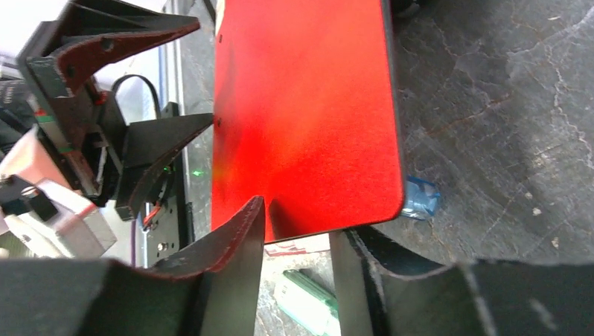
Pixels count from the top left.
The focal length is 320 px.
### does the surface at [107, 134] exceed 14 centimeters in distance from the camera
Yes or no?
yes

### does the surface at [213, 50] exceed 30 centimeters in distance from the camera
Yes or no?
yes

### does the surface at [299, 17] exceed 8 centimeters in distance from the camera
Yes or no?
yes

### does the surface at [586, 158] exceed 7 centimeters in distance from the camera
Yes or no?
yes

